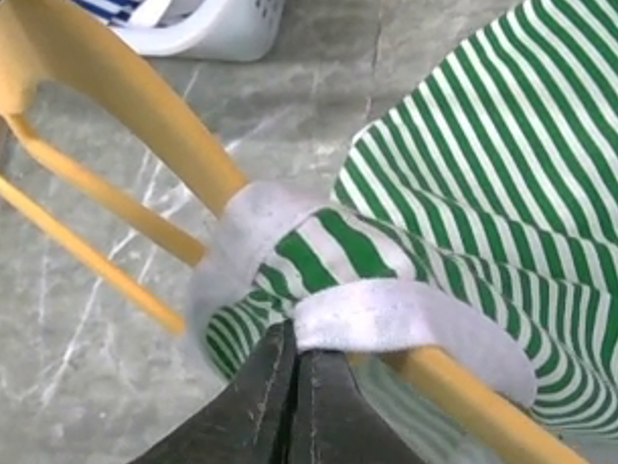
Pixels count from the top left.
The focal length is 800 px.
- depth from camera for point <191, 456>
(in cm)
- Approx. 8.6 centimeters
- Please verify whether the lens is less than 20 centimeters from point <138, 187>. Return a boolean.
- False
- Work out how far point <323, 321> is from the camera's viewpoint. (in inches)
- Approx. 5.4 inches
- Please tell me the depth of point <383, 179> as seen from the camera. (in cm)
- Approx. 37.4 centimeters
